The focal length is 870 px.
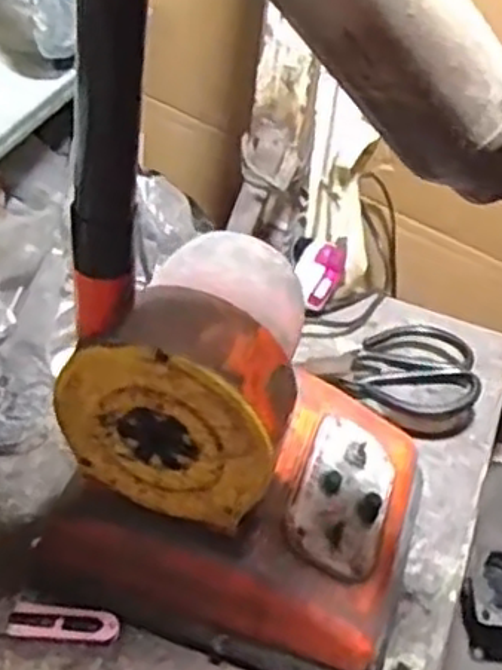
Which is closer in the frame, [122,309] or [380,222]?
[122,309]

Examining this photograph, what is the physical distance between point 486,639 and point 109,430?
0.661 meters

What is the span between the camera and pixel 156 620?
0.584 metres

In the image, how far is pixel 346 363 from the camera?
2.425 ft

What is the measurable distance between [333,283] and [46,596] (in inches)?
13.95

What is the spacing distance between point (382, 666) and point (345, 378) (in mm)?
229

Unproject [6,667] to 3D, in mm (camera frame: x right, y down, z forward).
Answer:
(-153, 205, 561)

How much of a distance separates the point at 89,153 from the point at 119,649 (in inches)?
13.11

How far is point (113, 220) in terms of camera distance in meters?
0.436

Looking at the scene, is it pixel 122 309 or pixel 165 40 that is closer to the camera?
pixel 122 309

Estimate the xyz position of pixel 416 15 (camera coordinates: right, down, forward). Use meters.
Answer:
(0.064, -0.123, 0.325)

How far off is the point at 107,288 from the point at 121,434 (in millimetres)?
89

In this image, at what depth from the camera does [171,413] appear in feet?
1.566

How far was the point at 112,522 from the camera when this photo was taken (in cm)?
56.3

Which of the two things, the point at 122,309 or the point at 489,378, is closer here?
the point at 122,309

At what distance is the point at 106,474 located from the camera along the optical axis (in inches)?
20.91

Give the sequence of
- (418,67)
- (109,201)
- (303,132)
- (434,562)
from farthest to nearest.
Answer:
(303,132) > (434,562) > (109,201) > (418,67)

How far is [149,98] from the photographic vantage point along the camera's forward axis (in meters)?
0.821

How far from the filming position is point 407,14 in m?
0.325

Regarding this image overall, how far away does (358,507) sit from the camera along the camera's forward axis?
1.929 ft

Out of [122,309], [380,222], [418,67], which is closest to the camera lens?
[418,67]

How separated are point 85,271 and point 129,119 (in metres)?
0.096

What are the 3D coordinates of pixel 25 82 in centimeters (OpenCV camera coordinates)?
(-19.2, -21.5, 71.7)
